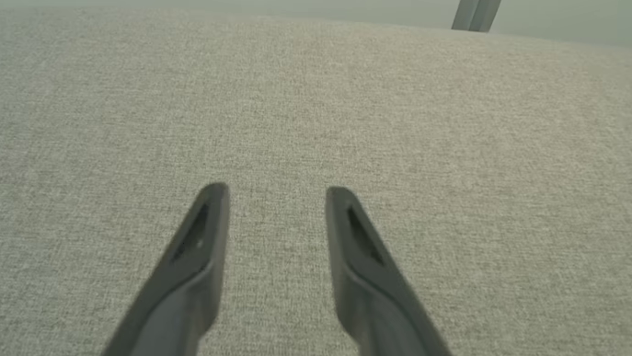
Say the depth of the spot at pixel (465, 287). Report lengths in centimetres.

The spot at pixel (465, 287) sits about 19.8 cm away.

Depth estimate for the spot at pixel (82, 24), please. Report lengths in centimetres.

The depth is 33.5 cm.

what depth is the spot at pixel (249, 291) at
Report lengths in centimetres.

18.1 cm, roughly.

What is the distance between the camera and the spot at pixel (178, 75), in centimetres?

29.2 cm from the camera.

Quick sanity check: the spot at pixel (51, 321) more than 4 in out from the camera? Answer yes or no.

Yes

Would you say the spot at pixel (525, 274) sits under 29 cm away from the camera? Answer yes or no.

Yes

